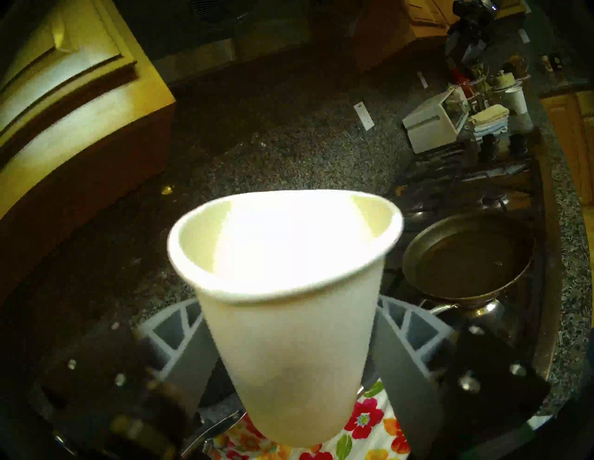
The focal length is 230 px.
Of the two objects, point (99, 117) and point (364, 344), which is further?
point (99, 117)

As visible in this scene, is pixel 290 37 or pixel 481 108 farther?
pixel 481 108

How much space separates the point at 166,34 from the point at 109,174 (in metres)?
0.34

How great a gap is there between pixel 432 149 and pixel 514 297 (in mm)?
875

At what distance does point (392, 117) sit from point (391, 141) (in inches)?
5.15

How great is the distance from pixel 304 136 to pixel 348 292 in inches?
28.26

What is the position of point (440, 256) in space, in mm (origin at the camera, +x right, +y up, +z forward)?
(258, -46, 385)

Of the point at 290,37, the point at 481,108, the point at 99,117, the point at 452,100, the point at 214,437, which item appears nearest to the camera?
the point at 99,117

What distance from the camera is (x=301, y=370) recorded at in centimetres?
6.7

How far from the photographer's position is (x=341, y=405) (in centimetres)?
8.7

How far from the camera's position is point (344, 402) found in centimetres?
8.7

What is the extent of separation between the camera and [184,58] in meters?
0.45

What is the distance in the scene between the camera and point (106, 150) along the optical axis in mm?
236

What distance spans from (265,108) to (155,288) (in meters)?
0.55

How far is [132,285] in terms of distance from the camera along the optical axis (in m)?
0.43

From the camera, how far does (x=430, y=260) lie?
38.7 cm

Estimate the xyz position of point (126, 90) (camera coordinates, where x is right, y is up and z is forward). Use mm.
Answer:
(-195, 161, 216)

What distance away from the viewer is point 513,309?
0.784 ft

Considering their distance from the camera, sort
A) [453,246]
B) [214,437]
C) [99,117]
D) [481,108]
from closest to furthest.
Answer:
[99,117], [214,437], [453,246], [481,108]

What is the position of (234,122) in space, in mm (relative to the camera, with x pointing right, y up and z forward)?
(-164, 289, 576)

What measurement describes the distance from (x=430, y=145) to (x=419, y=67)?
0.71 metres

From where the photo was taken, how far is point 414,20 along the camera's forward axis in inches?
26.51
